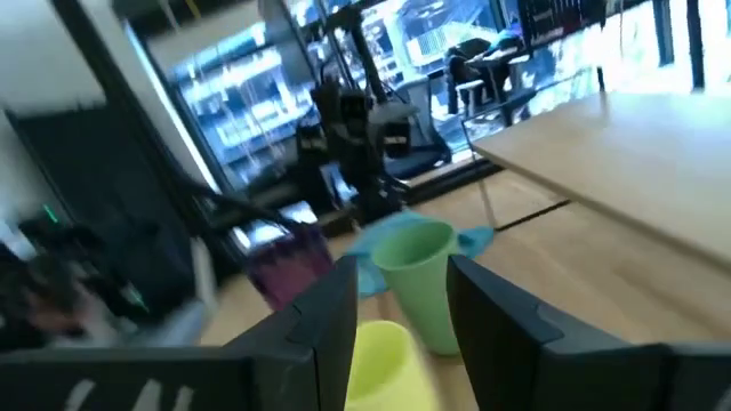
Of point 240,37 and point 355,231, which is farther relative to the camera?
point 240,37

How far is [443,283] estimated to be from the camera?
1.115ft

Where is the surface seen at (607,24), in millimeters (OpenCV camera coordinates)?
(1466, -1139, 2292)

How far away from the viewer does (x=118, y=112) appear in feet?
2.230

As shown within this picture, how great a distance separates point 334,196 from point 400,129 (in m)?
0.568

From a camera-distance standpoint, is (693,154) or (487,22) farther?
(487,22)

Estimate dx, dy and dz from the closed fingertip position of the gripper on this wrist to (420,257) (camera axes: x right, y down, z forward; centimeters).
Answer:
(4.3, 3.8, 30.1)

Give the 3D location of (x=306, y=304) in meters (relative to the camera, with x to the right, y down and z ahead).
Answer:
(-0.013, 0.019, 0.073)

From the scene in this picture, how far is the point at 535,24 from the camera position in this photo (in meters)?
2.231

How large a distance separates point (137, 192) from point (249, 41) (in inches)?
66.05

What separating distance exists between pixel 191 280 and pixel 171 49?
10.864 feet

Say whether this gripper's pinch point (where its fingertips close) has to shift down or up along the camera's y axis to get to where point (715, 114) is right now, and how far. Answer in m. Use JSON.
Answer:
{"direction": "up", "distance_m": 0.098}

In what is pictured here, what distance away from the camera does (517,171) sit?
387 millimetres

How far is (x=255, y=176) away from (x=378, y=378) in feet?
3.774

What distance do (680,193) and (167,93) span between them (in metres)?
4.039

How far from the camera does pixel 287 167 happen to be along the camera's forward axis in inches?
45.42

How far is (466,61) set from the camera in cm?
314.0

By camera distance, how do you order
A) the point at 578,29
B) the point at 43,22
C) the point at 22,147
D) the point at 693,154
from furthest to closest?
the point at 43,22, the point at 22,147, the point at 578,29, the point at 693,154

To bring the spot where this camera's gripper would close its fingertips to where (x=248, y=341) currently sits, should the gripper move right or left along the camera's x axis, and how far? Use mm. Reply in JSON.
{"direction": "left", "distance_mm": 30}

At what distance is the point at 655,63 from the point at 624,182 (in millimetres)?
4046

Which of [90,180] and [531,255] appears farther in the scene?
[90,180]

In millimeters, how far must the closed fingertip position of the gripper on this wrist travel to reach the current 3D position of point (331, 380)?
48

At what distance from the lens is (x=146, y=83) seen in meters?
3.393

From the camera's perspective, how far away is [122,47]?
3267mm

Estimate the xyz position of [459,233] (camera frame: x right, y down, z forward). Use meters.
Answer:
(0.136, 0.043, 0.581)

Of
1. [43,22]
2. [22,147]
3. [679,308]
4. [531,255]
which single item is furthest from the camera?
[43,22]

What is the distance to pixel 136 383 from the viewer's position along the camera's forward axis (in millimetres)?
35
